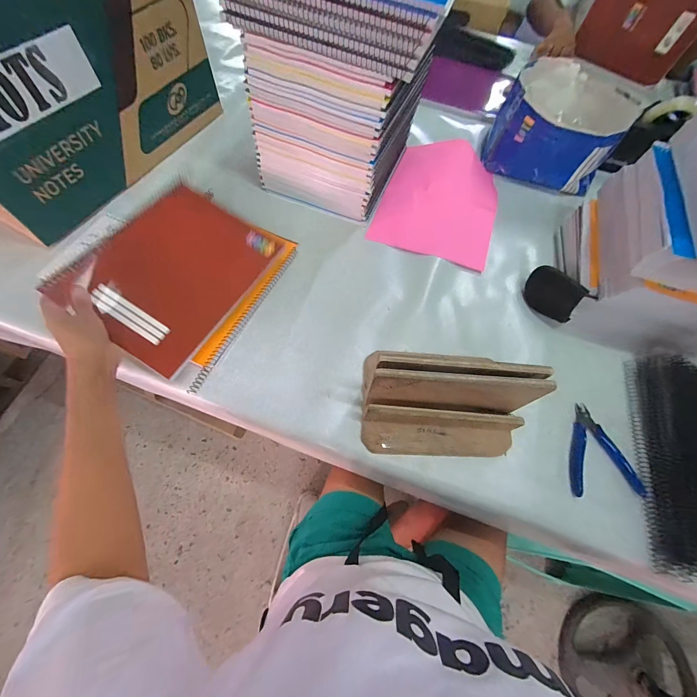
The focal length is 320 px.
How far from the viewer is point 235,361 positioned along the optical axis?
0.448 metres

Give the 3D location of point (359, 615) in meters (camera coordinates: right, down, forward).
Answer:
(0.009, 0.212, 0.251)

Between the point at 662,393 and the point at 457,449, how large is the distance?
0.321 metres

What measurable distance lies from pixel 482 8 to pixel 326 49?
77.4 cm

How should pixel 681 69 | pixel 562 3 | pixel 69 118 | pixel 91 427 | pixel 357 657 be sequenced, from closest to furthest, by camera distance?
pixel 357 657
pixel 91 427
pixel 69 118
pixel 681 69
pixel 562 3

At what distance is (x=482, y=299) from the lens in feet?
1.671

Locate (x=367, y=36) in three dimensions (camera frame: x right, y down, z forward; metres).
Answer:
(0.022, -0.357, 0.360)

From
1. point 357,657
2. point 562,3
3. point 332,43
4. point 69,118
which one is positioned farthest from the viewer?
point 562,3

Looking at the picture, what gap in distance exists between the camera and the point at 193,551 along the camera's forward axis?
100.2 centimetres

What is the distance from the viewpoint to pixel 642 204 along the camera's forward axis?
415 millimetres

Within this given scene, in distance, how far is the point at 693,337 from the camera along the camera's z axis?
1.499 feet

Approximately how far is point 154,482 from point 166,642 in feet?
3.354

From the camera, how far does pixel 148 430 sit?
43.51 inches

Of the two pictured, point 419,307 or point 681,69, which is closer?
point 419,307

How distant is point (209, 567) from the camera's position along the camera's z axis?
98.8 centimetres

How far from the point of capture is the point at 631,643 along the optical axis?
0.911 meters

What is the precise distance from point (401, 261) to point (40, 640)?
0.570 meters

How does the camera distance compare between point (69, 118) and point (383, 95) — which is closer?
point (383, 95)

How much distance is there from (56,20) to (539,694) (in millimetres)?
818

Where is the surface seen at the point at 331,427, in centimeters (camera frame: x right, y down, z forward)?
(-2.3, 10.6, 42.6)

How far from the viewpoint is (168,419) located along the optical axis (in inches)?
43.91

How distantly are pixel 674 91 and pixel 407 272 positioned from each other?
2.851 feet
